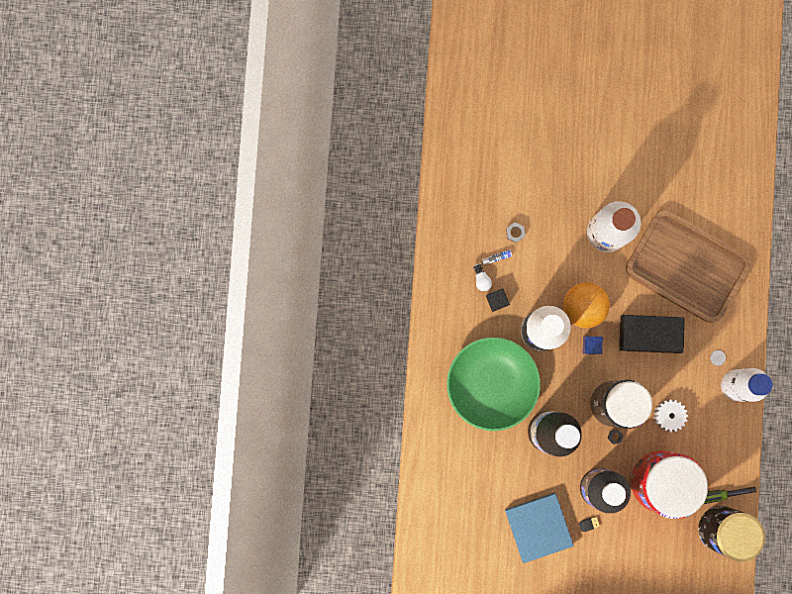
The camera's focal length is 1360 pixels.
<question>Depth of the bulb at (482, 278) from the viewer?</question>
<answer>Depth: 1.97 meters.</answer>
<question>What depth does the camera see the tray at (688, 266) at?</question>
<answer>Looks like 1.99 meters.</answer>
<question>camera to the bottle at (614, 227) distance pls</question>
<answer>It's about 1.86 meters away.</answer>
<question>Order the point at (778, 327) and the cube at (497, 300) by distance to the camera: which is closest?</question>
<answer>The cube at (497, 300) is nearer the lens.</answer>
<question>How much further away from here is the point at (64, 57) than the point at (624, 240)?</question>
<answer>The gap is 1.02 meters.</answer>
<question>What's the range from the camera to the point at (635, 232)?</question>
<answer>1.88 meters from the camera.</answer>
